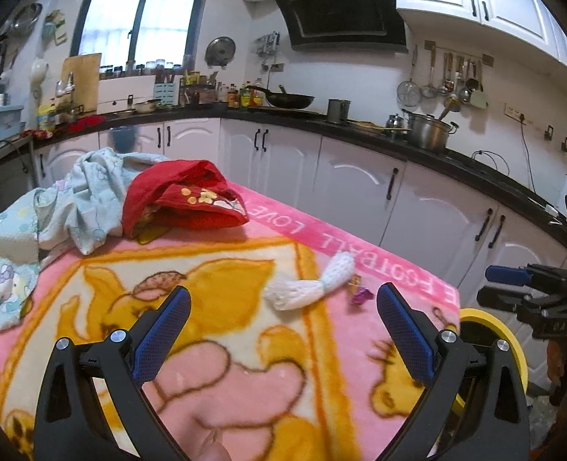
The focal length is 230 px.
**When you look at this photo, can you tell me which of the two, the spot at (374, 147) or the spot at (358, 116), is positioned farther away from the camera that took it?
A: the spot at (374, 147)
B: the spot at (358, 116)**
B: the spot at (358, 116)

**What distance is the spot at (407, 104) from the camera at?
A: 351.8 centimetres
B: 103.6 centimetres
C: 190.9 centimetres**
B: 103.6 centimetres

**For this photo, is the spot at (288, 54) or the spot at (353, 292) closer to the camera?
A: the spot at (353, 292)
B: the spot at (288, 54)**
A: the spot at (353, 292)

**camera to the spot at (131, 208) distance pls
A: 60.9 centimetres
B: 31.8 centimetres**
B: 31.8 centimetres

